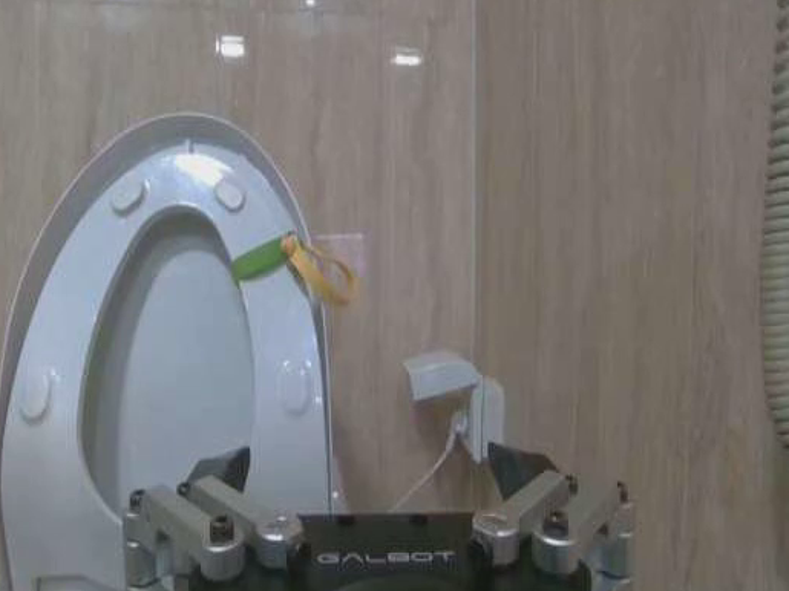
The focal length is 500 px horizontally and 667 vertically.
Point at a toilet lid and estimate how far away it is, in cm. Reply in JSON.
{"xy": [144, 366], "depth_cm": 63.3}
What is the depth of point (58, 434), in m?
0.555
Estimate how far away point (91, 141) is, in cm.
89.3
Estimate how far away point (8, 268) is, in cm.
89.1
